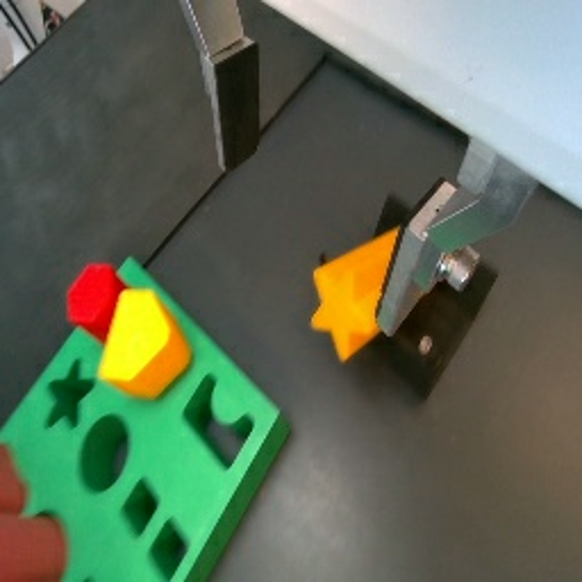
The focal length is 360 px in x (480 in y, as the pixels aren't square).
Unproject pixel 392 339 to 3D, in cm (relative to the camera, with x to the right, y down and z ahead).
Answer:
(9.2, 2.9, 30.2)

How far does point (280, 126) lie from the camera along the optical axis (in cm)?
49.8

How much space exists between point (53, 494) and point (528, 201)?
20.52 inches

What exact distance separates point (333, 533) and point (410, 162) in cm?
32.0

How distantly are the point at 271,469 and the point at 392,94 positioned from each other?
38.1 cm

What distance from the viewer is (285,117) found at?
502 mm

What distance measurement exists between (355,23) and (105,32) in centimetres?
44.6

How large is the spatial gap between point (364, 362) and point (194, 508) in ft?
0.608

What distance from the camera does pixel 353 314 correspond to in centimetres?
24.5

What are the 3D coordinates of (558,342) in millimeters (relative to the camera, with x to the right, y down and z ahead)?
(250, 33, 321)

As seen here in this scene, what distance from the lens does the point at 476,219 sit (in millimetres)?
91

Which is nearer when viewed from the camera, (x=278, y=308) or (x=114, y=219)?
(x=278, y=308)

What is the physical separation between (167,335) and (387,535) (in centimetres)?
22.4

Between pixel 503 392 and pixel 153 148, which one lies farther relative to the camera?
pixel 153 148

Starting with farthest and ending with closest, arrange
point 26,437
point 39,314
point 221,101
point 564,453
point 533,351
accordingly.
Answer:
1. point 39,314
2. point 26,437
3. point 533,351
4. point 564,453
5. point 221,101

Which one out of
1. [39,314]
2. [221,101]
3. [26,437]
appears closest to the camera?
[221,101]

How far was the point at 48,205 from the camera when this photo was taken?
40.9cm

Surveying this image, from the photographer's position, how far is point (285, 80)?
49.9 centimetres

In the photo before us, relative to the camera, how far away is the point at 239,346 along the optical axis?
1.283 ft

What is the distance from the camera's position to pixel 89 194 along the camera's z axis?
0.423 meters

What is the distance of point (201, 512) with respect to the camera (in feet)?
0.950

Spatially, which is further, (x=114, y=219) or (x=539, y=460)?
(x=114, y=219)

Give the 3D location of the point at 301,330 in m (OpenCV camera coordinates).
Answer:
(0.018, 0.030, 0.382)
